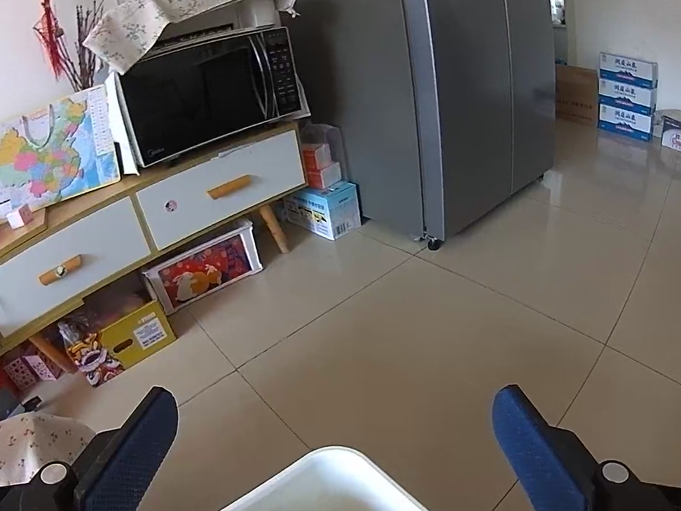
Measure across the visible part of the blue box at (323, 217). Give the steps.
Physical size: about 16.0 cm
Endpoints: (318, 190), (328, 238)
Size in the image = sqrt((328 - 318)^2 + (238 - 190)^2) = 49 px
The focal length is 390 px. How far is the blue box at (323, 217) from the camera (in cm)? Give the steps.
Depth = focal length * physical size / size in the image = 390 * 16.0 / 49 = 127.3 cm
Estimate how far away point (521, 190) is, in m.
1.38
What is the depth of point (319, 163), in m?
1.17
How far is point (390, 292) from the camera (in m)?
1.00
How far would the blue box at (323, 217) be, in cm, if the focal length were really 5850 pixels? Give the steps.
Depth = focal length * physical size / size in the image = 5850 * 16.0 / 49 = 1910.2 cm
